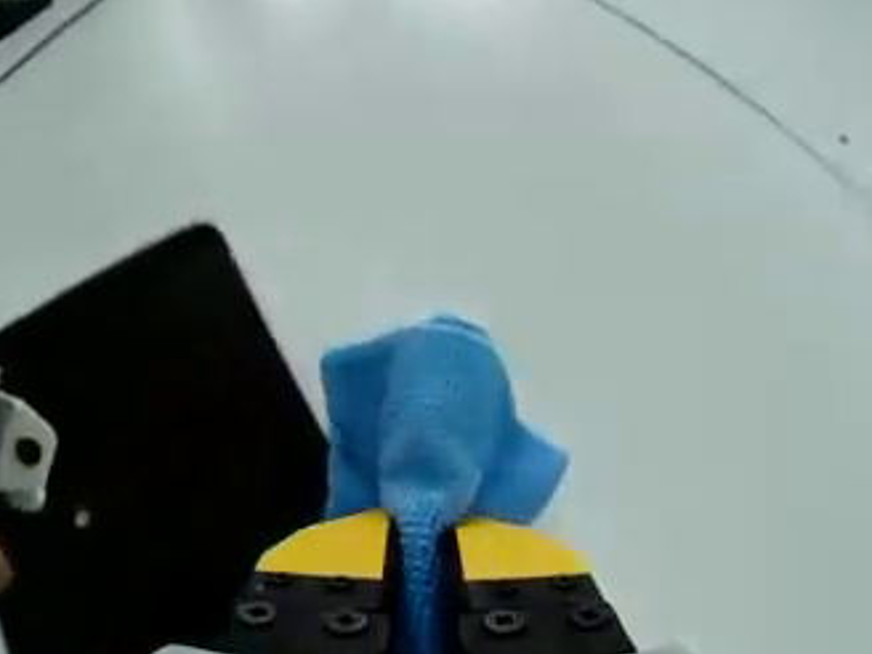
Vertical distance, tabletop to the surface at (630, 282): 0.0 cm
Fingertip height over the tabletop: 5.2 cm
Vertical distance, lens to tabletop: 18.8 cm
